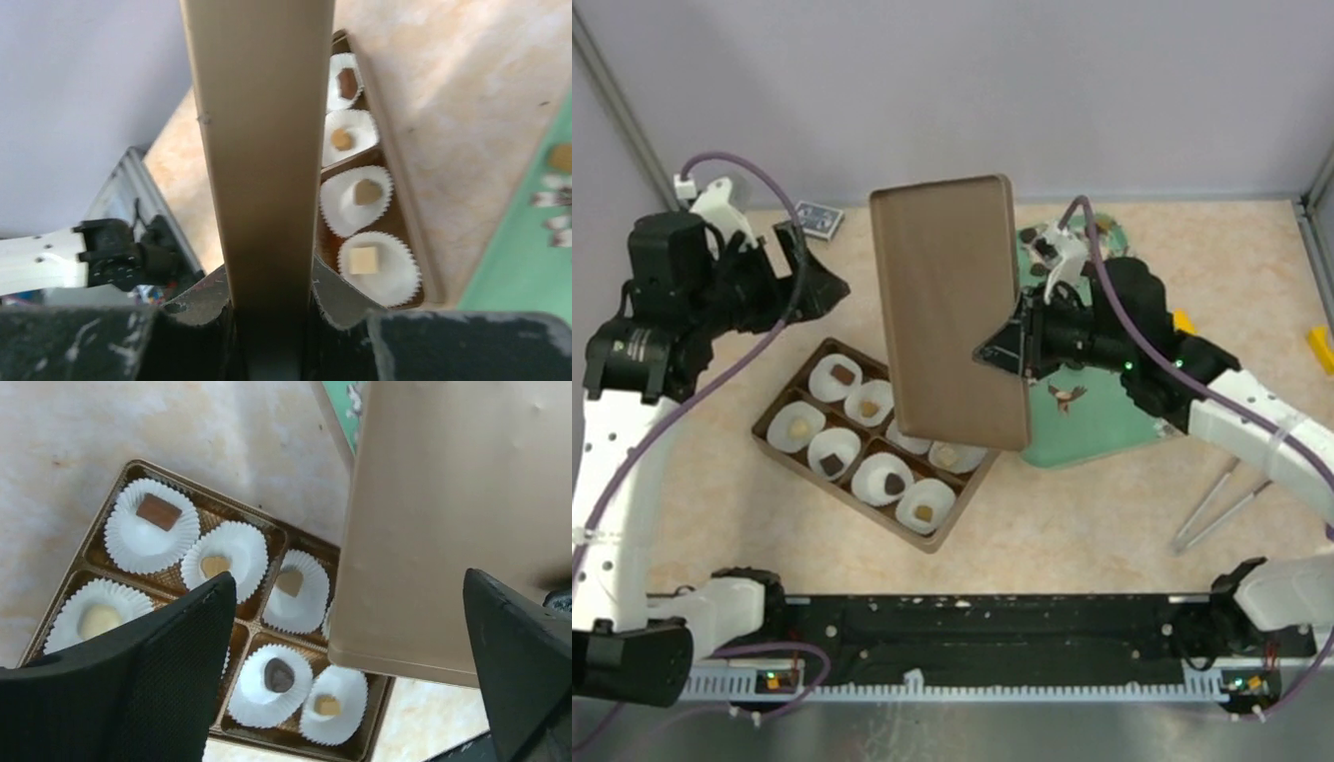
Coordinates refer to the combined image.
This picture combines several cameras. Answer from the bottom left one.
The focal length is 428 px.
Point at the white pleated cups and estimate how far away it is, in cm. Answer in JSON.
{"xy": [151, 528], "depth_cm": 39.3}
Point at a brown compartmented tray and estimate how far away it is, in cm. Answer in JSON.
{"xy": [221, 503], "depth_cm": 40.3}
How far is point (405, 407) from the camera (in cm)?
21.2
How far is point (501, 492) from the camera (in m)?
0.24
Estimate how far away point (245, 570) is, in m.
0.42
